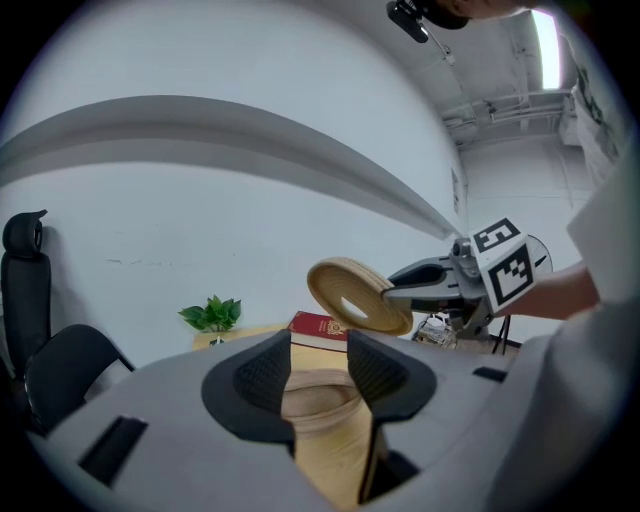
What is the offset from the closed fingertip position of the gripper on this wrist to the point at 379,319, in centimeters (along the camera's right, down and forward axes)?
(9.3, 5.4, 12.4)

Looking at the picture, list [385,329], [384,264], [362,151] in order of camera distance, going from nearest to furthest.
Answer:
[385,329]
[362,151]
[384,264]

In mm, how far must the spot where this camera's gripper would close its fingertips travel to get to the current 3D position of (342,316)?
178

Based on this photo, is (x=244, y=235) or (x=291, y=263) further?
(x=291, y=263)

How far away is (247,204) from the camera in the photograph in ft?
1.631

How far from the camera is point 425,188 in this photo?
0.893 metres

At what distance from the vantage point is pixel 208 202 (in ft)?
1.404

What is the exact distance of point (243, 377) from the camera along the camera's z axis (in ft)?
0.206

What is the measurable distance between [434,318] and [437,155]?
1750mm

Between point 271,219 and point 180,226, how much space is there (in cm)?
32.2

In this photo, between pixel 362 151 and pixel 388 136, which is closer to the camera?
pixel 362 151

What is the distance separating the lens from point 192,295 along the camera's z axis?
16.88 inches

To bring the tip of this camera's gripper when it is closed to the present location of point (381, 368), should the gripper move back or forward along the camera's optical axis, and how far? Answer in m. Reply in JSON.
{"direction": "back", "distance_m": 0.044}

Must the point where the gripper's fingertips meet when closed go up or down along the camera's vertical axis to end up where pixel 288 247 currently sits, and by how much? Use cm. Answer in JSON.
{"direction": "up", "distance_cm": 8.7}

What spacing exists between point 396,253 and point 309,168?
0.805m

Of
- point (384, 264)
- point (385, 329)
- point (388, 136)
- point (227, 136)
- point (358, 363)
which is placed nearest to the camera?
point (358, 363)

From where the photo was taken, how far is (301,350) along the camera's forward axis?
46.0 centimetres

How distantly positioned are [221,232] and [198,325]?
0.341m

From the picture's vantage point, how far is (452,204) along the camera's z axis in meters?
1.338

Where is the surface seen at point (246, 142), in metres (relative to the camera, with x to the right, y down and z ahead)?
(-0.273, -0.426, 0.455)

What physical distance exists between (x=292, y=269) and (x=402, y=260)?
2.854ft

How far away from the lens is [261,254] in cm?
54.6

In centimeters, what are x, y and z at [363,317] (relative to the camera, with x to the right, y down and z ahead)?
(8.2, 11.6, 26.6)

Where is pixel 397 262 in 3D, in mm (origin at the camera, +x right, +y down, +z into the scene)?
(568, 49, 1027)

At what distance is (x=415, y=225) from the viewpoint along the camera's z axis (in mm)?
1147

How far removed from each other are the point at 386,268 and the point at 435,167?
3.427 feet

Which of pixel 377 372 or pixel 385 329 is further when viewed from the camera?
pixel 385 329
